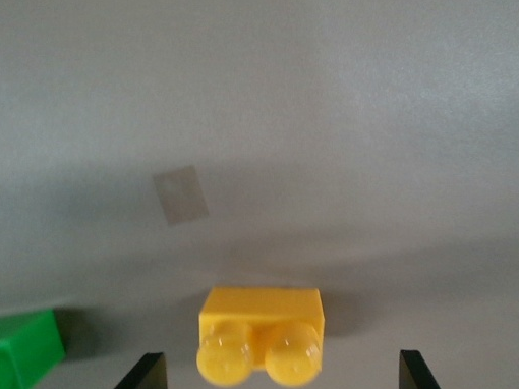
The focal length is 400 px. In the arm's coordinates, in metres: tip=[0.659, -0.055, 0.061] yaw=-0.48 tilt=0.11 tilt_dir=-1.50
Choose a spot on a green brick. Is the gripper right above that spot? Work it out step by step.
Green brick: pixel (17, 353)
Spot straight below the gripper: (284, 317)
Error right in the picture ≈ -0.134 m
Error up in the picture ≈ -0.012 m
Picture right, in the arm's axes = (cos(yaw), sin(yaw)) = (cos(-0.48), sin(-0.48)) = (0.887, -0.462)
Picture up, in the arm's axes = (-sin(yaw), cos(yaw)) = (0.462, 0.887)
Move = error right × picture right + error up × picture up = -0.134 × (0.887, -0.462) + (-0.012) × (0.462, 0.887) = (-0.124, 0.051) m
Goal = tip + move = (0.659, -0.055) + (-0.124, 0.051) = (0.535, -0.004) m
Distance to move = √((-0.124)² + 0.051²) = 0.134 m
Lined up (within 0.02 m)? 0.134 ≥ 0.02, so no
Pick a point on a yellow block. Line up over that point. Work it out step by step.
Yellow block: pixel (260, 333)
Spot straight below the gripper: (284, 317)
Error right in the picture ≈ -0.013 m
Error up in the picture ≈ -0.007 m
Picture right, in the arm's axes = (cos(yaw), sin(yaw)) = (cos(-0.48), sin(-0.48)) = (0.887, -0.462)
Picture up, in the arm's axes = (-sin(yaw), cos(yaw)) = (0.462, 0.887)
Move = error right × picture right + error up × picture up = -0.013 × (0.887, -0.462) + (-0.007) × (0.462, 0.887) = (-0.015, 0.000) m
Goal = tip + move = (0.659, -0.055) + (-0.015, 0.000) = (0.644, -0.055) m
Distance to move = √((-0.015)² + 0.000²) = 0.015 m
Lined up before moving (within 0.02 m)? 0.015 < 0.02, so yes
